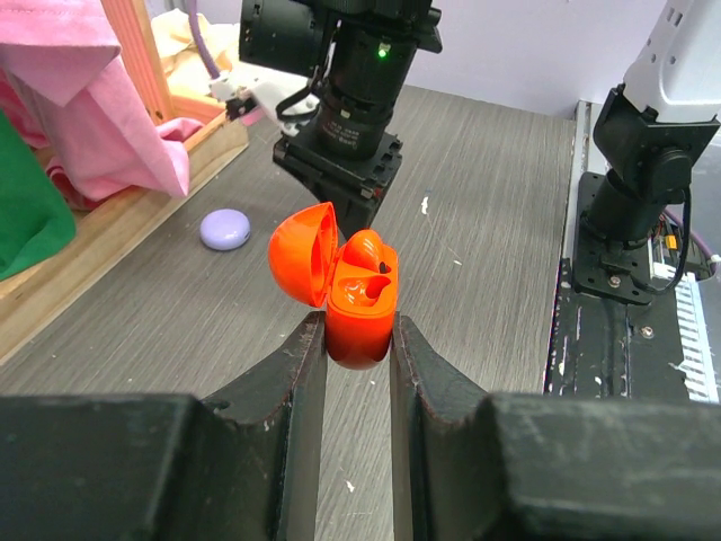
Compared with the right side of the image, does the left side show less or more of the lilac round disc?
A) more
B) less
A
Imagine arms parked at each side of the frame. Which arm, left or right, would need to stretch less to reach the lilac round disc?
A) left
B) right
A
